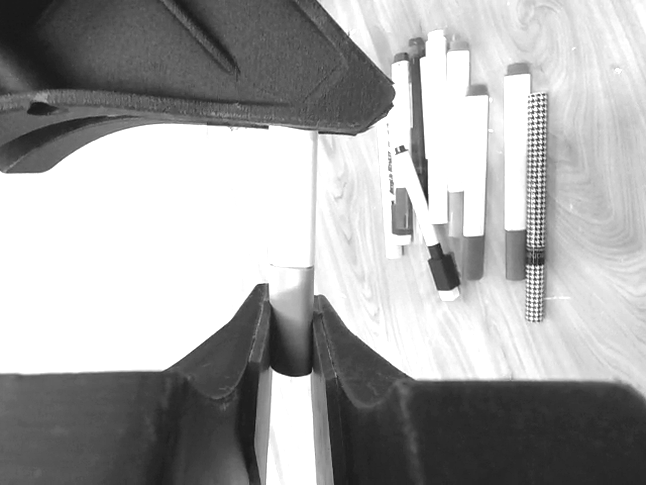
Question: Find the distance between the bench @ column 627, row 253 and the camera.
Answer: Roughly 0.224 metres from the viewpoint.

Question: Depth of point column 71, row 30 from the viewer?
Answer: About 0.099 metres.

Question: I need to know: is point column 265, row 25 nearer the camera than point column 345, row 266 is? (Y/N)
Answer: Y

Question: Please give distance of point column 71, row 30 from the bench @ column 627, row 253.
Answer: Estimated: 0.251 metres.

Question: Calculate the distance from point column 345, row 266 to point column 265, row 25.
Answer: 0.327 metres

